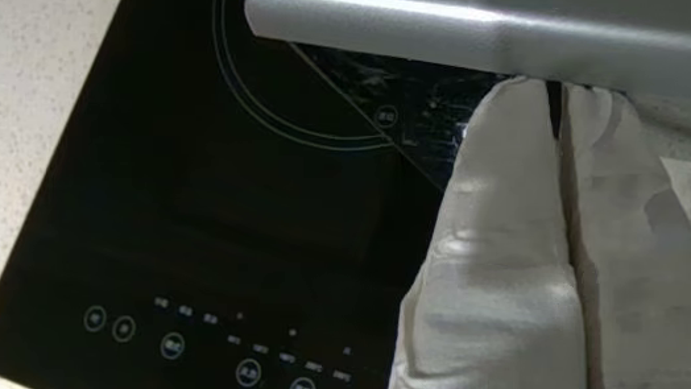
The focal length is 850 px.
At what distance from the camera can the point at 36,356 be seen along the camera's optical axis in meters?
0.475

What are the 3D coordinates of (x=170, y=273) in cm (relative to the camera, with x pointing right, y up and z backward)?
(-8.8, -4.0, -45.3)

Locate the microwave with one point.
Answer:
[679,15]

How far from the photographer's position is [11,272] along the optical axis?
0.499 metres

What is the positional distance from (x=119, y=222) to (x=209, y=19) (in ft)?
0.404

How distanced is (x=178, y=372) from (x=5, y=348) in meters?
0.110

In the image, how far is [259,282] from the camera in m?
0.430

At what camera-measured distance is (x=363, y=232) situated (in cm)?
41.2

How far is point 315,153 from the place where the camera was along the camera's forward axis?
0.436 metres

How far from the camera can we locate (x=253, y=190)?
446 mm

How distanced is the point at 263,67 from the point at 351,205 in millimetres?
100

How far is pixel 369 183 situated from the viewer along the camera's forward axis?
1.372 feet

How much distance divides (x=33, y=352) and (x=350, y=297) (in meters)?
0.182

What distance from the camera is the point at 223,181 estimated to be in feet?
1.497

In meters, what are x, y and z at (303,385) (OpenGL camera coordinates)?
(-0.018, -0.088, -0.405)
